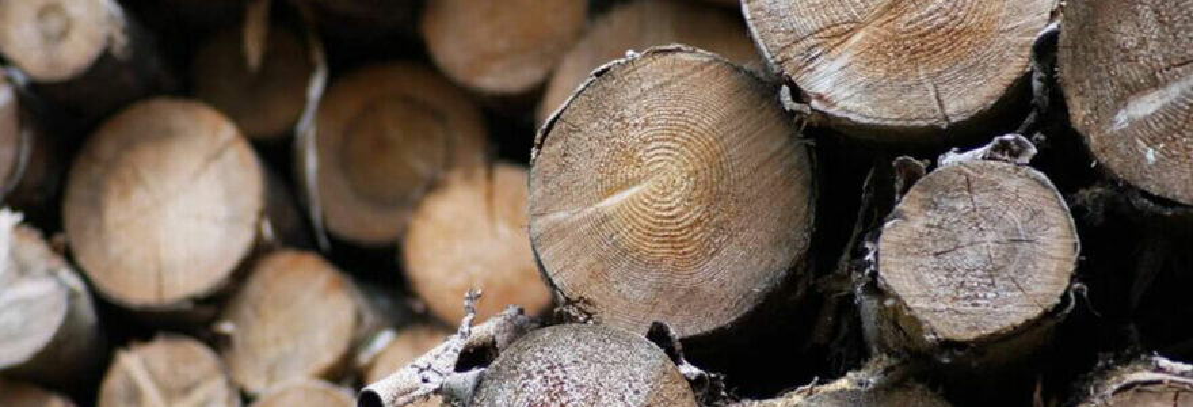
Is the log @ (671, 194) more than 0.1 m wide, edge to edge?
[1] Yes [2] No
[1]
